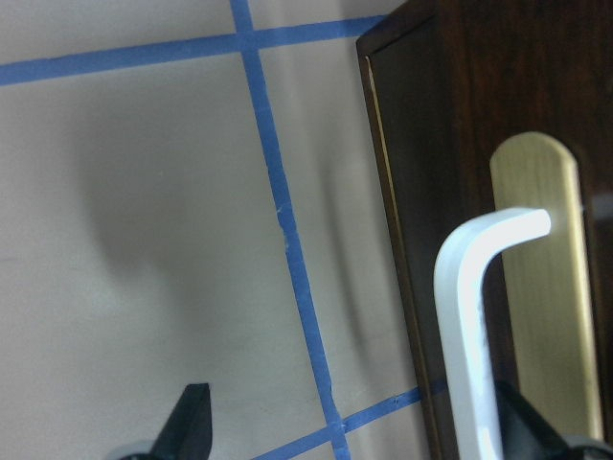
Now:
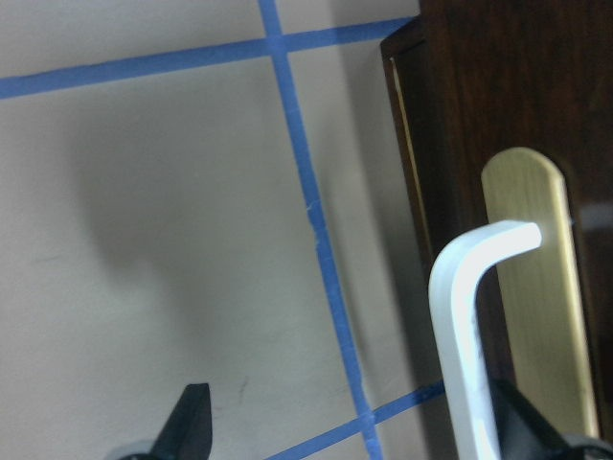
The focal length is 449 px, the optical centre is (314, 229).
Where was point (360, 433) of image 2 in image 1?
[330, 442]
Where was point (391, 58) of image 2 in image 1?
[366, 57]
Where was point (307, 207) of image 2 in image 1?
[277, 209]
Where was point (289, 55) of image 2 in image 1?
[260, 51]
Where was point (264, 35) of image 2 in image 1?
[234, 31]
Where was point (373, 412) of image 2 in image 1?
[343, 421]
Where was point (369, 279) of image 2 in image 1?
[340, 284]
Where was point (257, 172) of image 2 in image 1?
[224, 173]
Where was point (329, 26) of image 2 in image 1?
[303, 23]
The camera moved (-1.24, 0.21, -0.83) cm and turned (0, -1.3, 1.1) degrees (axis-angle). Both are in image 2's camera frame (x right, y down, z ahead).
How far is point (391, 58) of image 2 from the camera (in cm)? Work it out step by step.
In image 1: (366, 57)
Lens distortion: small
With the camera's turn undone = (366, 57) rotated by (0, 1.3, -1.1) degrees = (373, 55)
Parallax in x = 373 - 391 = -18 px
Pixels from centre = 373 - 314 = 59 px
Depth = (focal length * move right - pixels from centre * move ahead) / parallax = (449 * (-1.24) - 59 * (-0.83)) / (-18) = (-556.76 - (-48.97)) / (-18) = -507.79 / (-18) = 28.2 cm
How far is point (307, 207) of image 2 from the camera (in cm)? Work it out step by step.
In image 1: (277, 209)
Lens distortion: small
With the camera's turn undone = (277, 209) rotated by (0, 1.3, -1.1) degrees = (287, 210)
Parallax in x = 287 - 307 = -20 px
Pixels from centre = 287 - 314 = -27 px
Depth = (focal length * move right - pixels from centre * move ahead) / parallax = (449 * (-1.24) - (-27) * (-0.83)) / (-20) = (-556.76 - 22.41) / (-20) = -579.17 / (-20) = 29.0 cm
